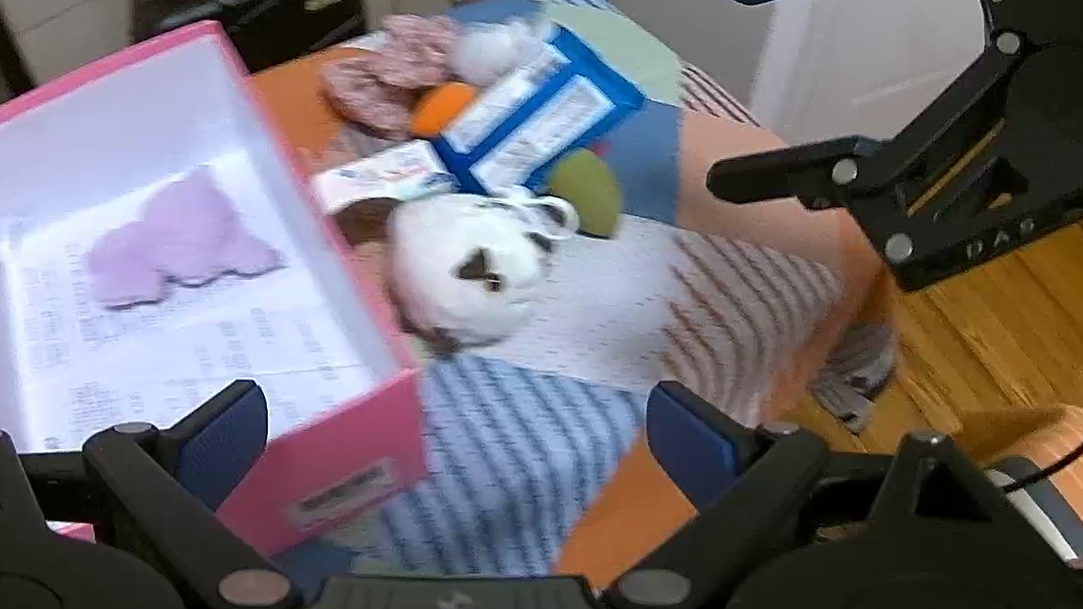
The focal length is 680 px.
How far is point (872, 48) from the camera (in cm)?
102.7
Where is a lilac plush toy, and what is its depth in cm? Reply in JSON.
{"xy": [191, 238], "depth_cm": 37.7}
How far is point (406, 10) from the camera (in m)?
1.364
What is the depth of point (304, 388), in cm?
34.6
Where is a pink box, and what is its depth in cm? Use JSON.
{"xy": [18, 353], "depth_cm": 36.0}
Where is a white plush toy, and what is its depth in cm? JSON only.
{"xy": [470, 258], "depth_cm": 32.6}
